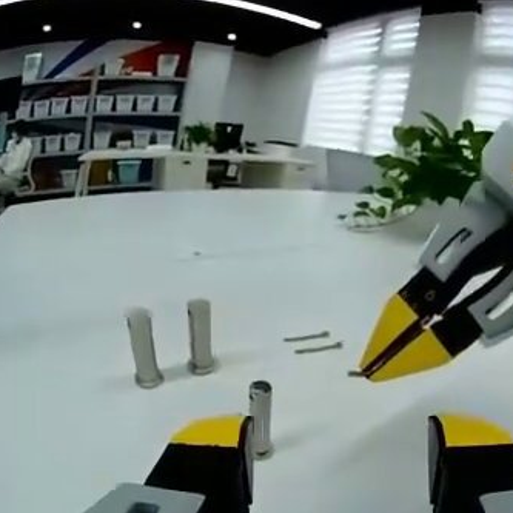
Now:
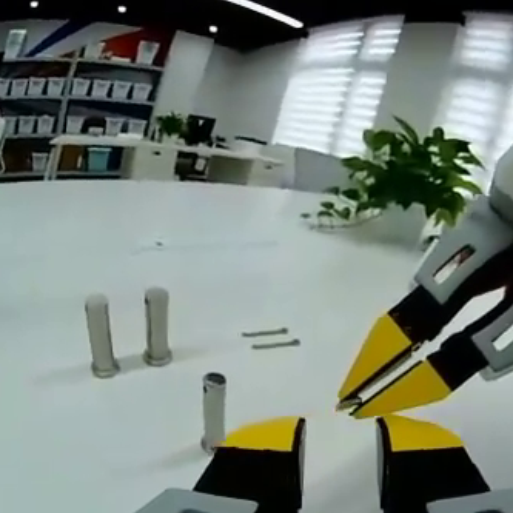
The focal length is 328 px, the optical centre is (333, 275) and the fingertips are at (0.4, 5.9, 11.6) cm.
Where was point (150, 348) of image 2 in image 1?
[194, 358]
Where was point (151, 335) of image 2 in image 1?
[195, 345]
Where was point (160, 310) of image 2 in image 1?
[203, 320]
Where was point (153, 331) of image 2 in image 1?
[196, 342]
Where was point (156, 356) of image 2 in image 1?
[200, 365]
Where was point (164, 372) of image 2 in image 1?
[208, 380]
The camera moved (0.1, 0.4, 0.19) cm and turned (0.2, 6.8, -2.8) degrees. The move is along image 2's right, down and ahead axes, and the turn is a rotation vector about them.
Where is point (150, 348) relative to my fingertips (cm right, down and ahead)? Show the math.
In image 1: (194, 358)
Lens distortion: too large to triangulate
Depth by eye ≈ 23.9 cm
Right of the camera ≈ -15.4 cm
Down from the camera ≈ 6.2 cm
From the fingertips = (right, down, depth) - fingertips = (-15.4, 6.2, 23.9) - (0.4, 5.9, 11.6) = (-15.8, 0.3, 12.3) cm
Between the fingers? no
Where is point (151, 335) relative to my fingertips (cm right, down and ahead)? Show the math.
In image 1: (195, 345)
Lens distortion: too large to triangulate
Depth by eye ≈ 23.5 cm
Right of the camera ≈ -14.9 cm
Down from the camera ≈ 4.9 cm
From the fingertips = (right, down, depth) - fingertips = (-14.9, 4.9, 23.5) - (0.4, 5.9, 11.6) = (-15.3, -1.0, 11.9) cm
Between the fingers? no
